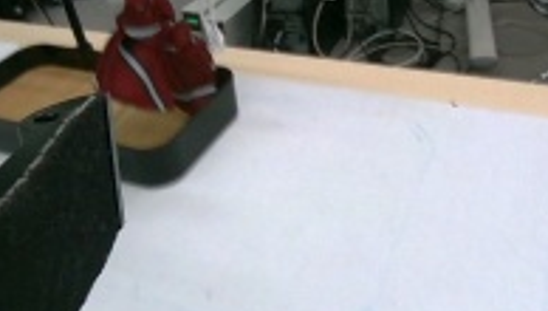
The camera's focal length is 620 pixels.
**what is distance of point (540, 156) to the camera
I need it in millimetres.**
About 347 mm.

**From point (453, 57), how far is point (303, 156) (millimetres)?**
Best guess: 1473 mm.

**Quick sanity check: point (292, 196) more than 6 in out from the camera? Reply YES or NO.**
YES

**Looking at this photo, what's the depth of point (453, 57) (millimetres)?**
Depth: 1736 mm.

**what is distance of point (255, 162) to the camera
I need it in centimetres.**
38.0 cm from the camera.

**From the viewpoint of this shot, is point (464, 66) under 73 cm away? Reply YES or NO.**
NO

